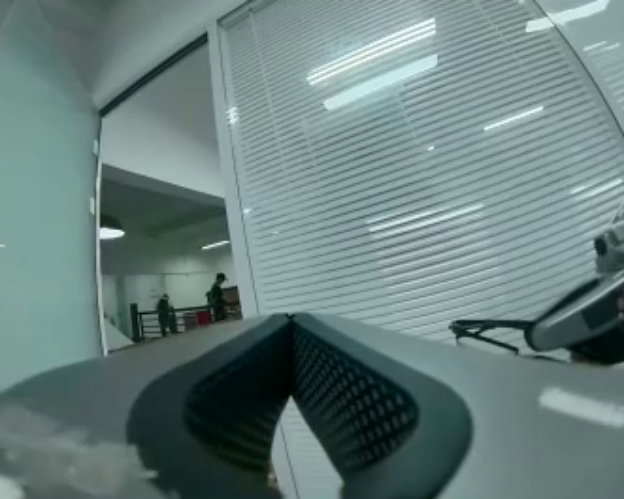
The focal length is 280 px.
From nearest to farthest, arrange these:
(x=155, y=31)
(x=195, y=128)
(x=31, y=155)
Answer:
(x=31, y=155) → (x=155, y=31) → (x=195, y=128)

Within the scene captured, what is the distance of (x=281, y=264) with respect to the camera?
2.760ft

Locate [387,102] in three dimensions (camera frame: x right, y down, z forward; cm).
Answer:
(23.0, -41.0, 73.8)

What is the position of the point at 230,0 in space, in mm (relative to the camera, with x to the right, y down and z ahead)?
(-335, -1061, 883)

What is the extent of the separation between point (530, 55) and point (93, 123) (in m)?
1.963

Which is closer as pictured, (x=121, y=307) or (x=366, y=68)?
(x=366, y=68)

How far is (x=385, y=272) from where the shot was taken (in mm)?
753

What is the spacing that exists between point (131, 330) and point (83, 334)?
2166mm

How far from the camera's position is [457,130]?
2.231 ft

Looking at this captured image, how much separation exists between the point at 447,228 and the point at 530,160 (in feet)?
0.910

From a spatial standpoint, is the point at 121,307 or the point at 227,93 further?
the point at 121,307

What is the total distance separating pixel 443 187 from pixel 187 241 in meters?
3.498

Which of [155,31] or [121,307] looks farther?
[121,307]

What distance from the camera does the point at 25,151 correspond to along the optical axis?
2.201ft

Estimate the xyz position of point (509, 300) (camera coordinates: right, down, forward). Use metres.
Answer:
(0.475, 0.145, 0.655)

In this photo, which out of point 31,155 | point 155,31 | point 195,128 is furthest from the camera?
point 195,128

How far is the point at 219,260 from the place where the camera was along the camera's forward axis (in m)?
3.551

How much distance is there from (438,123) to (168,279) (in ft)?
11.354

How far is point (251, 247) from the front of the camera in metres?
0.868

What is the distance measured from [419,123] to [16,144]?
1300 millimetres

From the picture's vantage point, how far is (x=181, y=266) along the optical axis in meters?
3.468

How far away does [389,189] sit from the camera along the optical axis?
0.746 metres

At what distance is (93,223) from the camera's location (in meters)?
1.200
